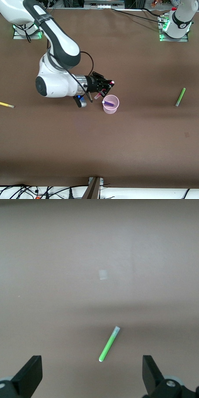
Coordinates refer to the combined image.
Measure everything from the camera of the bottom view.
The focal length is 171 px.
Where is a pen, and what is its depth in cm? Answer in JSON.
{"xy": [109, 343], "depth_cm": 55.9}
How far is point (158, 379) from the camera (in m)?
0.113
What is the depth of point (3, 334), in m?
0.607
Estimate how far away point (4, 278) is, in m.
0.583
